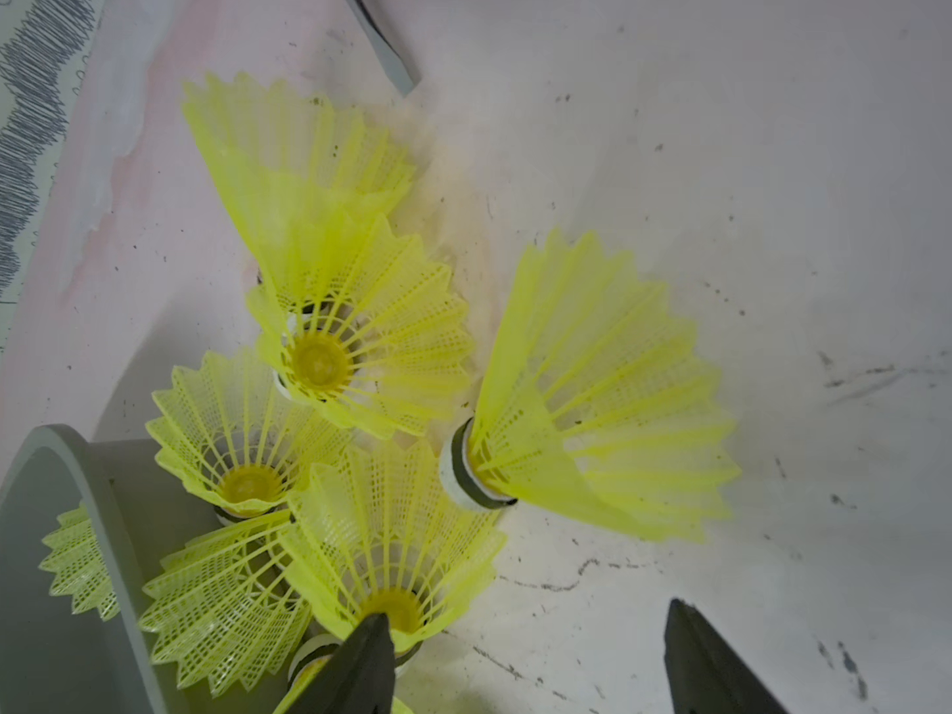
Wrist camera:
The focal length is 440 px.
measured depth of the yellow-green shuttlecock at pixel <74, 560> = 209 millimeters
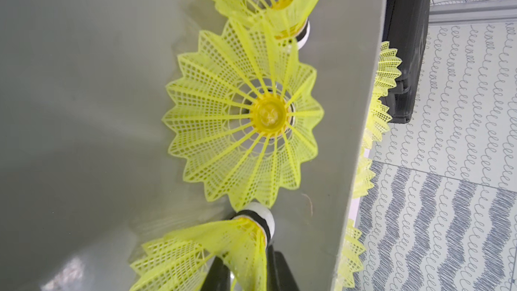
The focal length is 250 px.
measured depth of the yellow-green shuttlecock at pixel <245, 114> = 125 millimeters
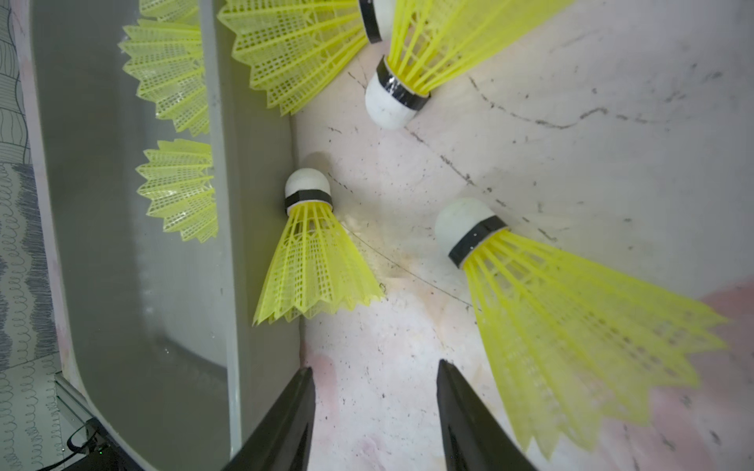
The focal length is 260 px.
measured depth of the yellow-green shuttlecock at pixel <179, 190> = 154 millimeters
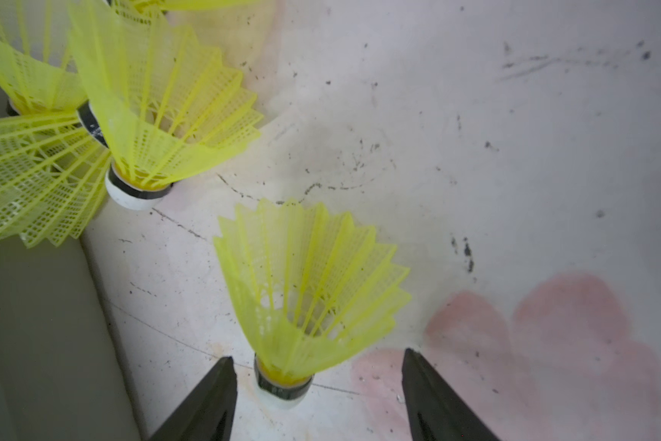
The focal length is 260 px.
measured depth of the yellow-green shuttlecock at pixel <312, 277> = 116 millimeters
